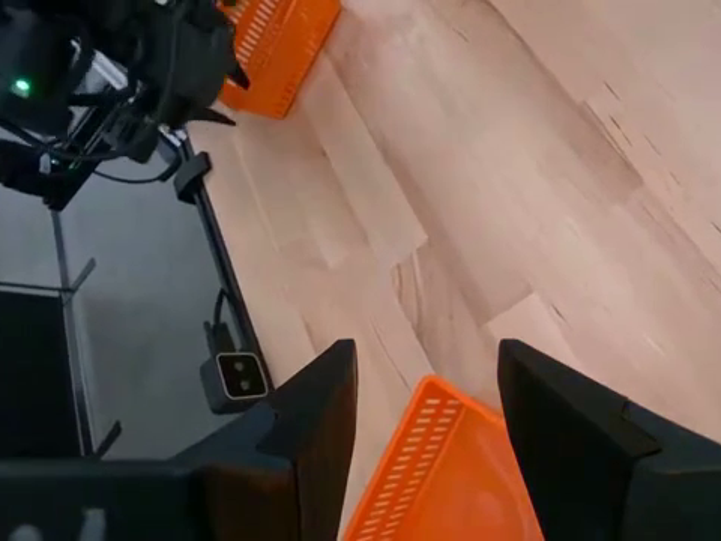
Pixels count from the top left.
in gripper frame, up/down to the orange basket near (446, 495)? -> Around 0.207 metres down, I think.
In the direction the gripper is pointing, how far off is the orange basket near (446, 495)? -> Approx. 0.166 metres.
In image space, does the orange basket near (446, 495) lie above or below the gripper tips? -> In the picture, the orange basket near (446, 495) is below the gripper tips.
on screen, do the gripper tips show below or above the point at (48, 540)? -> The gripper tips appear above the point at (48, 540) in the image.
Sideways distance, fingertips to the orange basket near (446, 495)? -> About 0.031 metres to the right, I think.
